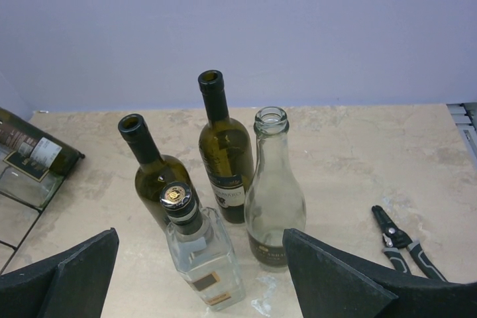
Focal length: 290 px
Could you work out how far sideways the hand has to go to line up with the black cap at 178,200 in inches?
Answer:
left 0.7 inches
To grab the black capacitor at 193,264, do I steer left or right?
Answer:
I don't see any black capacitor in this image.
